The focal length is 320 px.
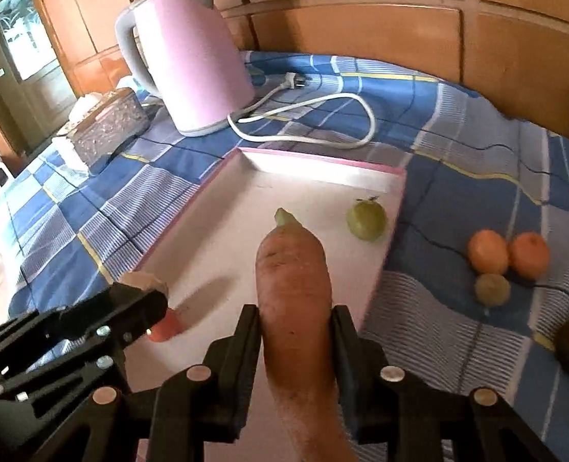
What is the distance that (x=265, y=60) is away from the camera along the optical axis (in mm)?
516

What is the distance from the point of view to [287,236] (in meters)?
0.124

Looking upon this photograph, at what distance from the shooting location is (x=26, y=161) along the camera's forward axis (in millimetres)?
2712

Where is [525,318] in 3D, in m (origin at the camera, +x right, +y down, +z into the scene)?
(0.181, 0.067, 0.180)

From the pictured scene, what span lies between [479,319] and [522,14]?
0.383 metres

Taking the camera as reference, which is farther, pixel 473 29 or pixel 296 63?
pixel 296 63

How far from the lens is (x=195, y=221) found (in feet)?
0.998

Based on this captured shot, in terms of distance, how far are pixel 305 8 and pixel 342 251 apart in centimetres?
41.8

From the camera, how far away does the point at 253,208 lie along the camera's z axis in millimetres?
315

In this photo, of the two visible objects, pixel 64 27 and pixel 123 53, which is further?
pixel 64 27

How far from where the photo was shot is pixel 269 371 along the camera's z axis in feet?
0.342

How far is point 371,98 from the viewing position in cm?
43.2

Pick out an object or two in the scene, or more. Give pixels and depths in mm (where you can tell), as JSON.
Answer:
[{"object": "blue checked cloth", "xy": [530, 180], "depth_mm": 260}, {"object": "long orange carrot", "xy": [295, 308], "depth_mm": 107}, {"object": "red tomato", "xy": [165, 326]}]

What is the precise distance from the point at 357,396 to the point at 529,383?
7.17 inches

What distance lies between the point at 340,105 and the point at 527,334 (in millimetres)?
385

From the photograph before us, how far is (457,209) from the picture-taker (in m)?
0.265

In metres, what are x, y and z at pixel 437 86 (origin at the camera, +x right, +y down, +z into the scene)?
(0.213, -0.203, 0.370)

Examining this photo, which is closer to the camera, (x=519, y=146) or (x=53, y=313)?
(x=53, y=313)
